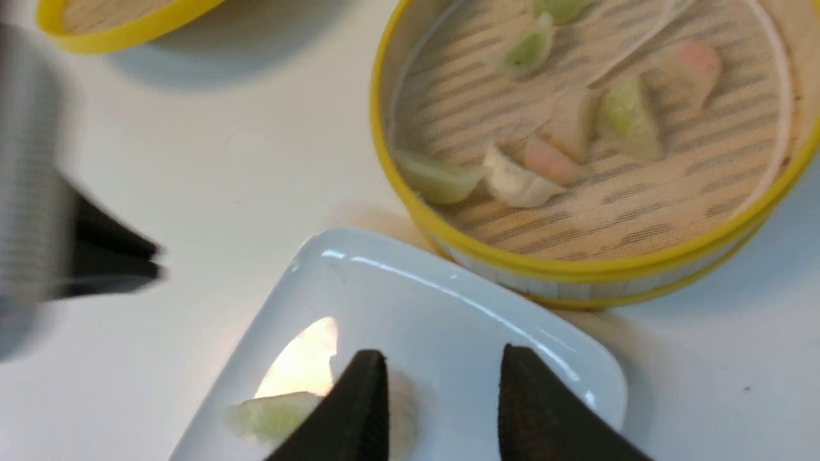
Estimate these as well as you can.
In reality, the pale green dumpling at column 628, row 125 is 3.3 cm wide.
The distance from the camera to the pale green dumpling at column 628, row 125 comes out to 36.0 cm.
